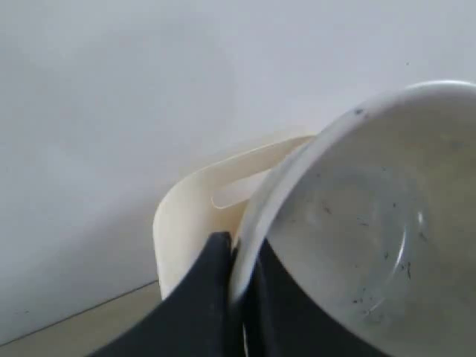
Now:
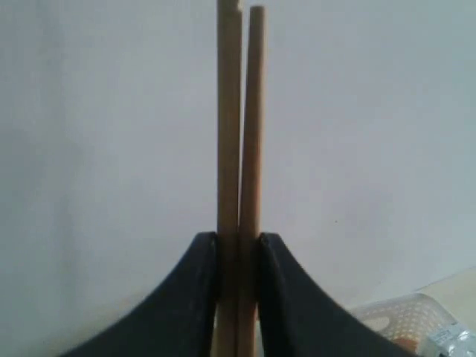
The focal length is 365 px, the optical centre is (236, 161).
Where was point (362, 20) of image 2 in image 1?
out of view
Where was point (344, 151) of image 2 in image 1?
out of view
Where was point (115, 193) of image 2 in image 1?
[132, 53]
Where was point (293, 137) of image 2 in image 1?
out of view
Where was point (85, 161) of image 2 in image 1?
[85, 14]
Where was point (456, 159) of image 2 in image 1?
out of view
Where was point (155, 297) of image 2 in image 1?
on the gripper
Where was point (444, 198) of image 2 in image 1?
out of view
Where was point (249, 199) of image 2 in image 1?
moved
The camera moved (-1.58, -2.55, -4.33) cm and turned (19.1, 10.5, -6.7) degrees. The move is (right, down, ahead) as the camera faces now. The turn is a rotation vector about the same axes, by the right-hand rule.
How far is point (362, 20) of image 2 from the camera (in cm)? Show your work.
In image 1: out of view, so can't triangulate
Depth by eye: about 30.5 cm
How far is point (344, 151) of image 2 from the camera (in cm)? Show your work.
In image 1: out of view, so can't triangulate
Depth by eye: about 36.3 cm
